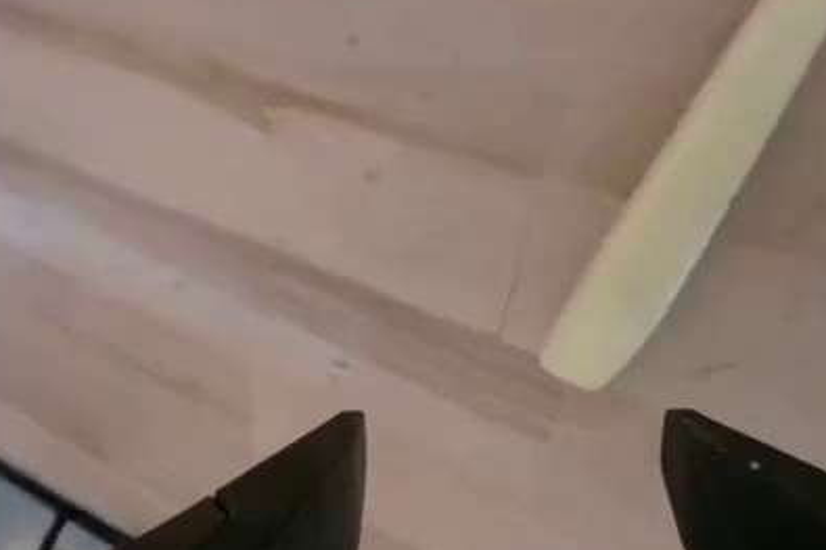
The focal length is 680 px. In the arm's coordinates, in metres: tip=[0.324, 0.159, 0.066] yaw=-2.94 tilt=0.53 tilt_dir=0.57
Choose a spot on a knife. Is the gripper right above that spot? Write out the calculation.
Knife: pixel (705, 159)
Spot straight below the gripper: (612, 293)
Gap right in the picture ≈ 0.013 m
Gap up in the picture ≈ 0.031 m
Picture right, in the arm's axes = (cos(yaw), sin(yaw)) = (cos(-2.94), sin(-2.94)) = (-0.980, -0.200)
Picture up, in the arm's axes = (-sin(yaw), cos(yaw)) = (0.200, -0.980)
Move = gap right × picture right + gap up × picture up = 0.013 × (-0.980, -0.200) + 0.031 × (0.200, -0.980) = (-0.007, -0.033) m
New position = tip + move = (0.324, 0.159) + (-0.007, -0.033) = (0.317, 0.126) m
Distance to move = √((-0.007)² + (-0.033)²) = 0.034 m
Lined up (within 0.02 m)? 0.034 ≥ 0.02, so no
